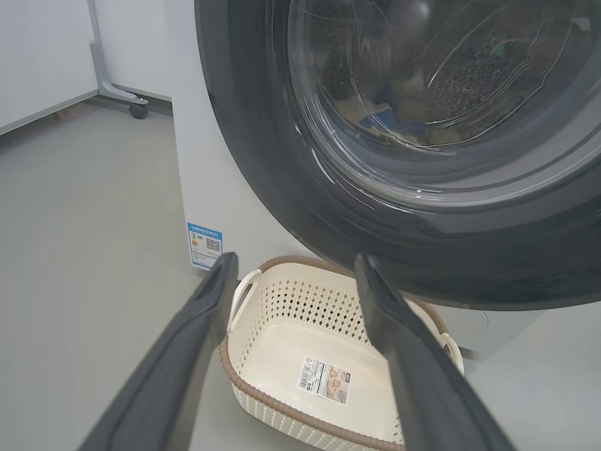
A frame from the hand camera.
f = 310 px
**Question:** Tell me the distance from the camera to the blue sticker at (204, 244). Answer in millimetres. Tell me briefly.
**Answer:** Roughly 552 mm.

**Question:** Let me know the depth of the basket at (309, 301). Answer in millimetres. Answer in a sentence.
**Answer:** It's roughly 541 mm from the lens.

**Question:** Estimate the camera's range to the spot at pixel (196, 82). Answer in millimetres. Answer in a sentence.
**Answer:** I'd say 360 mm.

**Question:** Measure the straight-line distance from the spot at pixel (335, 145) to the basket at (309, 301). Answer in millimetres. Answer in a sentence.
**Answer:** My estimate is 284 mm.

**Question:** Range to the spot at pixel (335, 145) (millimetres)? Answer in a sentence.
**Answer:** Its depth is about 383 mm.

